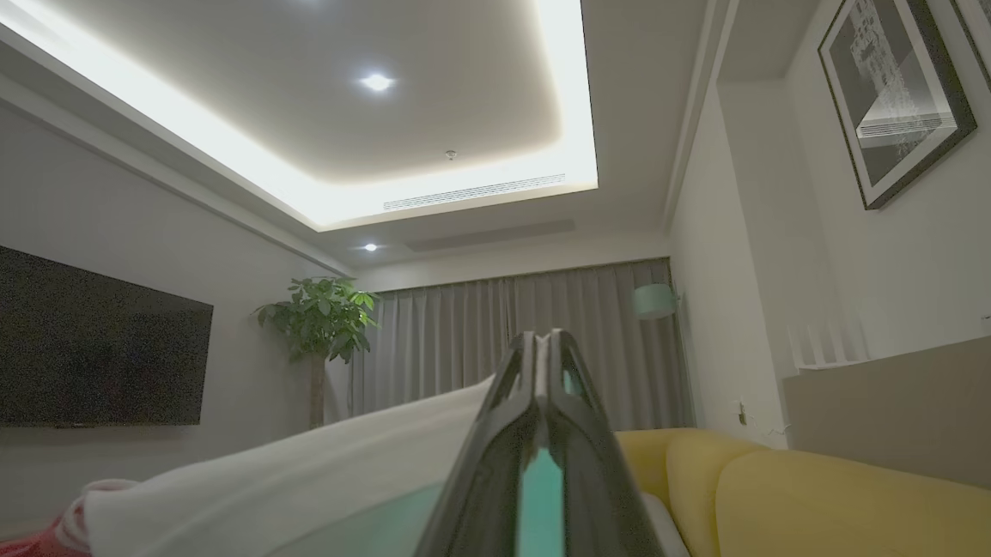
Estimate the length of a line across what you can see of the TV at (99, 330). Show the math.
Real size ≈ 71.2 cm
Endpoints: (98, 426), (100, 274)
Size in the image = √((100 − 98)² + (426 − 274)²) = 152 px
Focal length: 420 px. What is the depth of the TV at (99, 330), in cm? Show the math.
Depth = focal length × real size ÷ size in the image = 420 × 71.2 ÷ 152 = 196.7 cm
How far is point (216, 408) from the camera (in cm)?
253.2
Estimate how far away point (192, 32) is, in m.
1.76
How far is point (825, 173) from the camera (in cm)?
151.5
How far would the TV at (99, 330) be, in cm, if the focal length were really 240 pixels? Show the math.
Depth = focal length × real size ÷ size in the image = 240 × 71.2 ÷ 152 = 112.4 cm
